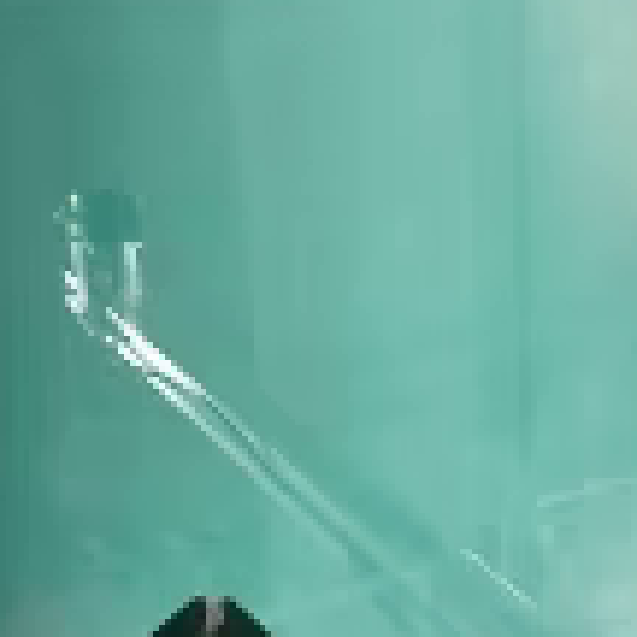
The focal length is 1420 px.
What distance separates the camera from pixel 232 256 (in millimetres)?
315

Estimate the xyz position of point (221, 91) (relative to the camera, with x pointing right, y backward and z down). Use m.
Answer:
(-0.021, -0.303, -0.048)

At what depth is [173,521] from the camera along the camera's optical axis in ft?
1.08

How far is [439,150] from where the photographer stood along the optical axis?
12.97 inches

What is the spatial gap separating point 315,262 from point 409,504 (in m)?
0.07

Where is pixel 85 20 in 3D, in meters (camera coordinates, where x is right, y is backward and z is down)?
(-0.047, -0.286, -0.060)

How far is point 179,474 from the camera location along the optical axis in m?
0.33

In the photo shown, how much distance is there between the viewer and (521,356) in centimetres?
35.7

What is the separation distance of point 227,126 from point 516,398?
4.21 inches

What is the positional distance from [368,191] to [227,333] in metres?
0.04

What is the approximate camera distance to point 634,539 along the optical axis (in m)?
0.39

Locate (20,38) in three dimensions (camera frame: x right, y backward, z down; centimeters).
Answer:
(-5.9, -28.1, -5.6)

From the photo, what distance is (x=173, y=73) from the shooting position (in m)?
0.30

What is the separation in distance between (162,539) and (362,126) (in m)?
0.11

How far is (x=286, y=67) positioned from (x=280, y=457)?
0.09 m

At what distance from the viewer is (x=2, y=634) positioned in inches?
12.53

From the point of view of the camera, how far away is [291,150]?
314mm
